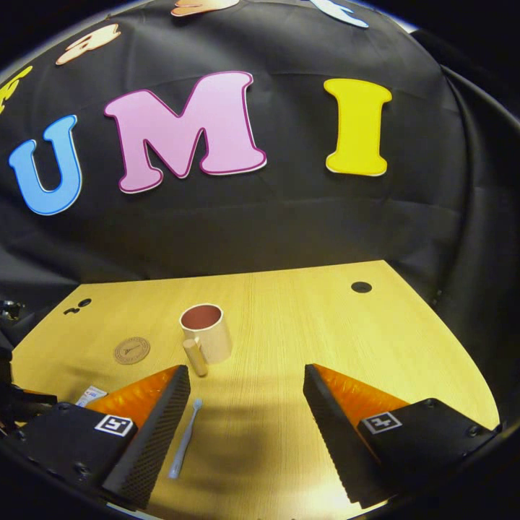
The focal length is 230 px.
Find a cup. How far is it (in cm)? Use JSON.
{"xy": [209, 336], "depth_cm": 34.9}
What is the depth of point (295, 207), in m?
0.55
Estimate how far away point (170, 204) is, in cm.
53.1
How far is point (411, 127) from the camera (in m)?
0.38
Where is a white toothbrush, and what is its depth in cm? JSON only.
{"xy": [199, 403], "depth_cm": 29.7}
